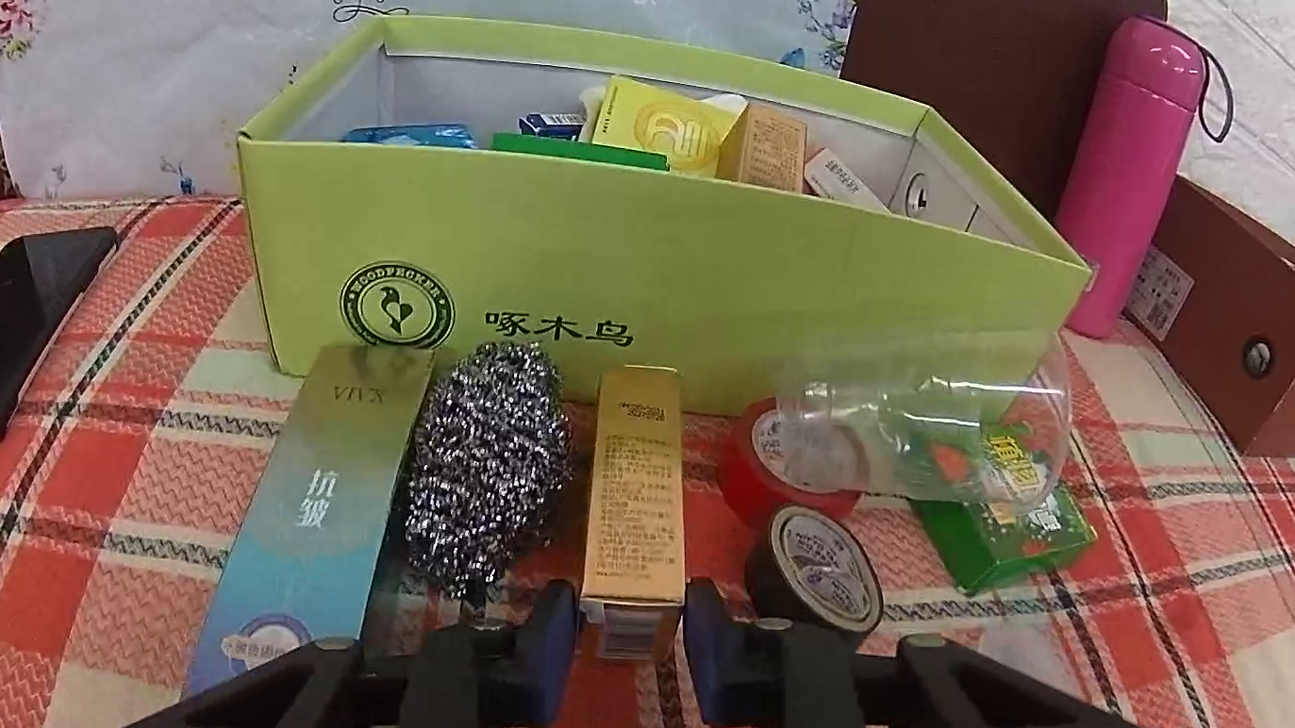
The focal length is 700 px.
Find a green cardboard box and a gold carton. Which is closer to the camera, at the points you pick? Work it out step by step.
Green cardboard box: at (546, 277), depth ≈ 19.9 cm
Gold carton: at (636, 485), depth ≈ 16.7 cm
Comparison: 16.7 < 19.9
Closer to the camera: gold carton
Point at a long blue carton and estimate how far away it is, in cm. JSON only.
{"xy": [310, 522], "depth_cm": 15.6}
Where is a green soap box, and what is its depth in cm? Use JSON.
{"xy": [1008, 532], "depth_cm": 20.8}
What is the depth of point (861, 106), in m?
0.310
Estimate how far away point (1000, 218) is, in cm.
25.2
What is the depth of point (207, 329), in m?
0.227
